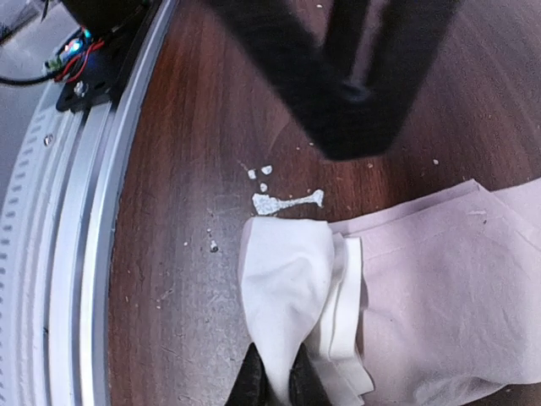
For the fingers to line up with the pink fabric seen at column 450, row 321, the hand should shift 7.1cm to the right.
